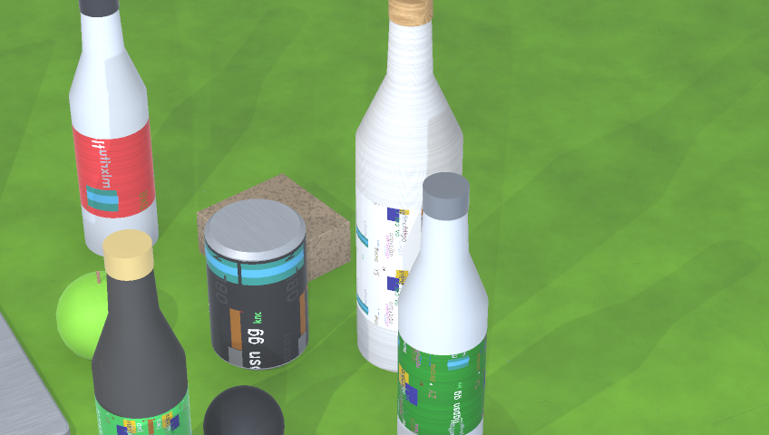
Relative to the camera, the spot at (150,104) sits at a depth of 1.7 meters.
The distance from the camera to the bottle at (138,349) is 1.2 meters.
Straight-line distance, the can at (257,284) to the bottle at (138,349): 0.2 meters.
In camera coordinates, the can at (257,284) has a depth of 1.4 meters.
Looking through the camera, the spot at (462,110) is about 1.7 meters away.
